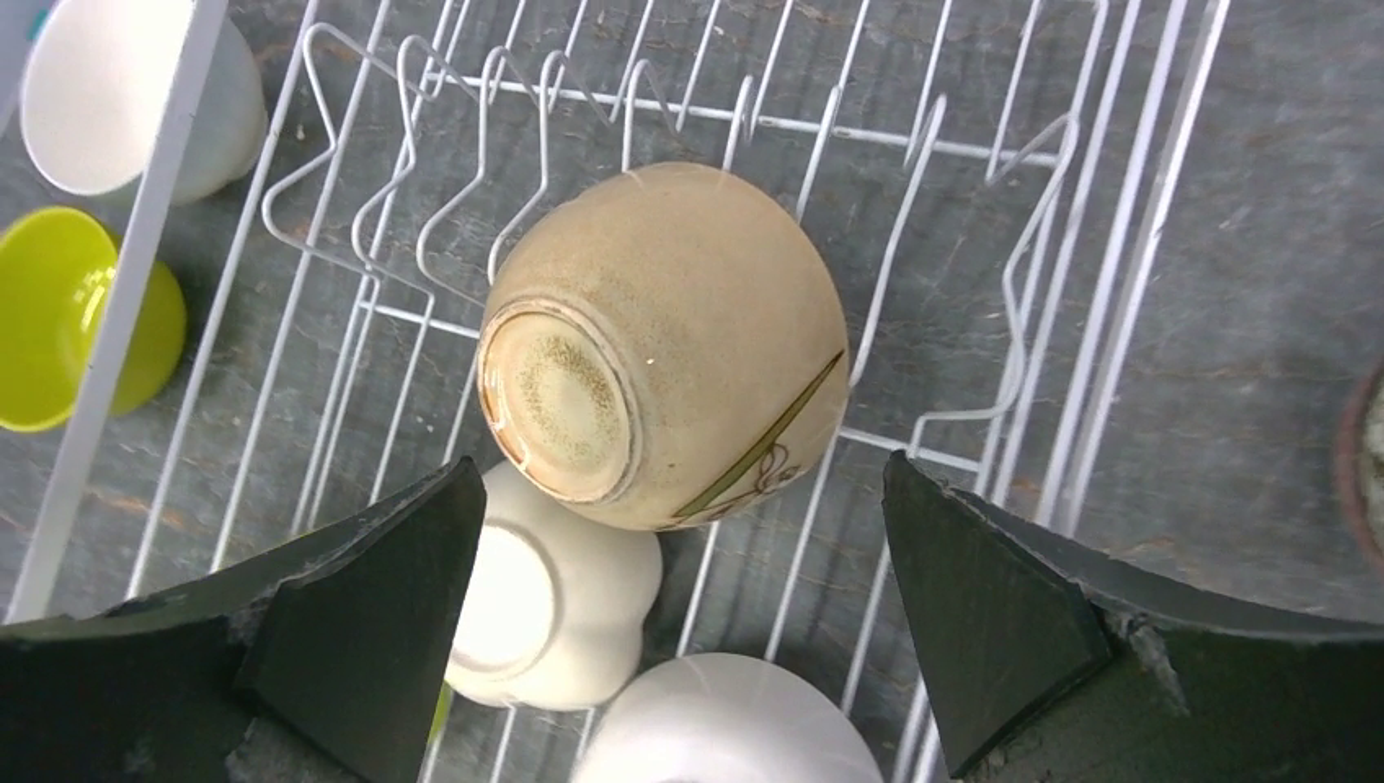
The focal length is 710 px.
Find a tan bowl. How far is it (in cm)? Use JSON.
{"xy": [665, 362], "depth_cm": 17.5}
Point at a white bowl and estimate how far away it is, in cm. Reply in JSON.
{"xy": [718, 718], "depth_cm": 21.4}
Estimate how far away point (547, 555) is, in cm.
23.6
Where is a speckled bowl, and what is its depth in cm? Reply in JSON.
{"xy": [1347, 455], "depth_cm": 19.0}
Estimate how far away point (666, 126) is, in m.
0.31
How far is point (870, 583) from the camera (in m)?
0.27
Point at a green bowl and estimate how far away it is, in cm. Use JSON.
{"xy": [59, 252], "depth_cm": 37.2}
